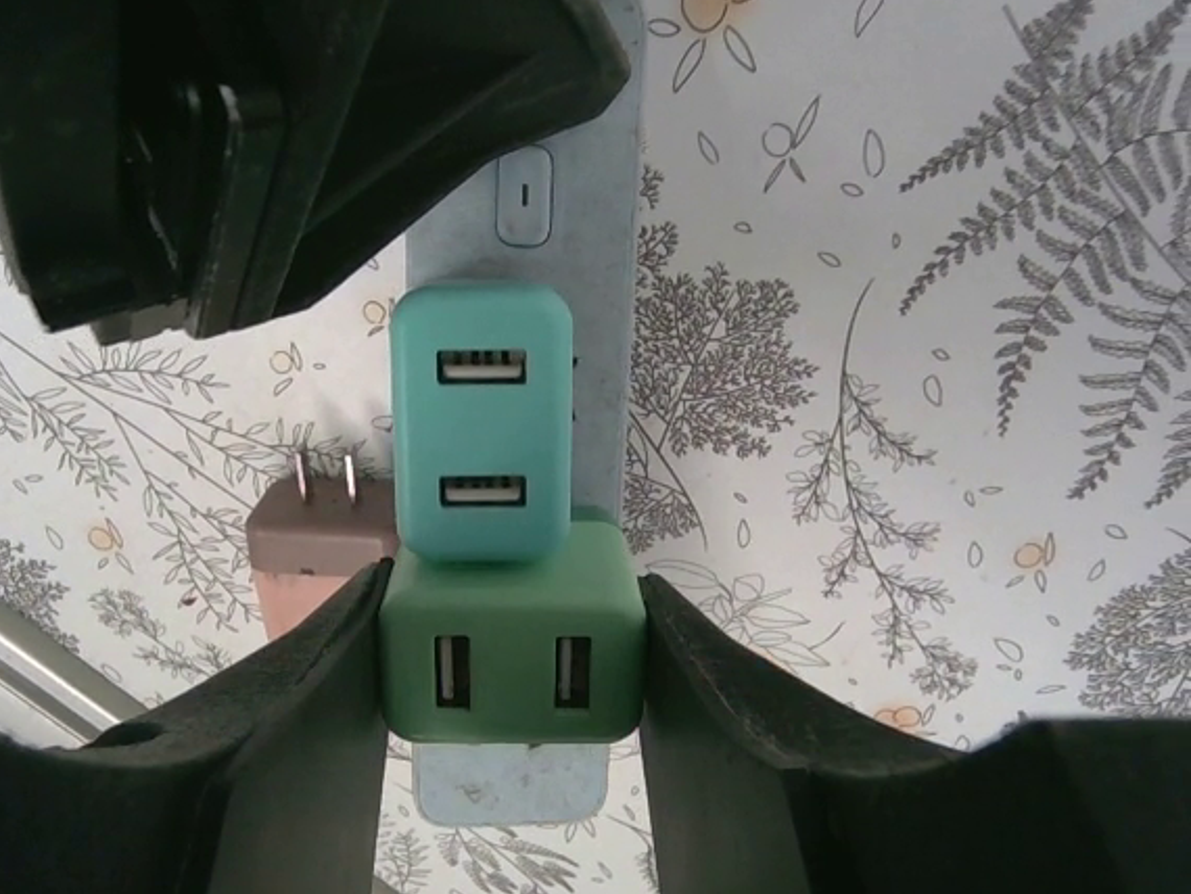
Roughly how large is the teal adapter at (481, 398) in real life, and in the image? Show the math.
Real span ≈ 4.1 cm
Edge pixels: (481, 283), (481, 560)
Span in the image = 560 - 283 = 277 px
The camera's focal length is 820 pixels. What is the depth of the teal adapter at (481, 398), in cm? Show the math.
Depth = focal length × real span / span in the image = 820 × 4.1 / 277 = 12.1 cm
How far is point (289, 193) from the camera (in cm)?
8.4
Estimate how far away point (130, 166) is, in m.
0.091
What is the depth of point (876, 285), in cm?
19.1
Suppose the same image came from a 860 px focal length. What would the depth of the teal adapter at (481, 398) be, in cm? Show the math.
Depth = focal length × real span / span in the image = 860 × 4.1 / 277 = 12.7 cm
